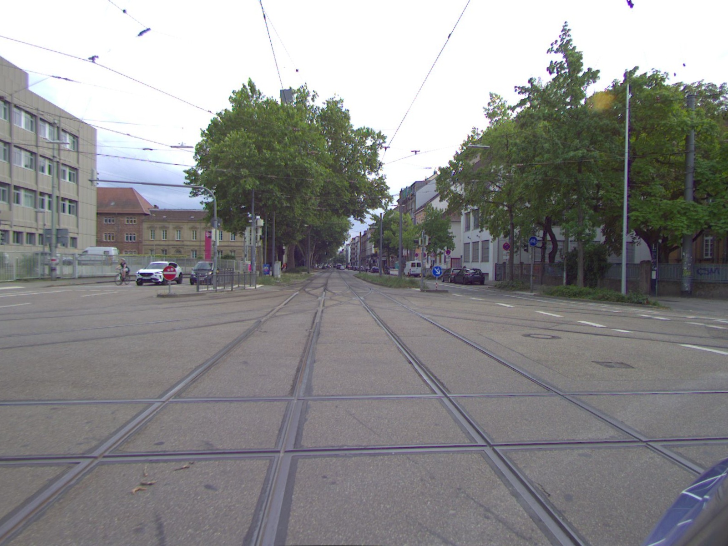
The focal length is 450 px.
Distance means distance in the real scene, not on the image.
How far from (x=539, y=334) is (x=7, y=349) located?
9873 mm

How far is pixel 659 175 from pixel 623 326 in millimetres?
22356

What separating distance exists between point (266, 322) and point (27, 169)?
196ft

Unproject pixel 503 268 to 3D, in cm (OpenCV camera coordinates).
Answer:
(1405, -47, 4666)

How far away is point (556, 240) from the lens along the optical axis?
1579 inches

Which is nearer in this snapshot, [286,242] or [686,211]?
[686,211]

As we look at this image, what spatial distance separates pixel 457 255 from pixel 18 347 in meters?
60.8

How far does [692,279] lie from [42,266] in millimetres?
46684

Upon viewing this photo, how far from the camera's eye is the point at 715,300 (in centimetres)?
2167

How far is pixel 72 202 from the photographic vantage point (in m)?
63.8

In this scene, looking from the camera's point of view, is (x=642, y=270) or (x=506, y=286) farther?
(x=506, y=286)

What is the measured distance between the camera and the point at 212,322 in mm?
10693

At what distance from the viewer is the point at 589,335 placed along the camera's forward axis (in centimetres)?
1004

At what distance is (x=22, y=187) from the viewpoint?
53.0 m

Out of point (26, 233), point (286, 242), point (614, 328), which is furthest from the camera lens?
point (26, 233)

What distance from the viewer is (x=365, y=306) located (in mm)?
15649

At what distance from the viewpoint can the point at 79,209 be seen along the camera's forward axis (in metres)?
65.2

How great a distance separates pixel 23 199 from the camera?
174 ft

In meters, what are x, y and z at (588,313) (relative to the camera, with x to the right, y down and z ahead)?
(6.99, 1.22, 14.68)

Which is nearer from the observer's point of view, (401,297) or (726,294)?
(401,297)

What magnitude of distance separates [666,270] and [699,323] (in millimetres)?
15076

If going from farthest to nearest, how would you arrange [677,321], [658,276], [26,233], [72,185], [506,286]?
[72,185]
[26,233]
[506,286]
[658,276]
[677,321]

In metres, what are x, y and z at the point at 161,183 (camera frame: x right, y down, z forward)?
(-10.96, -4.66, 23.67)
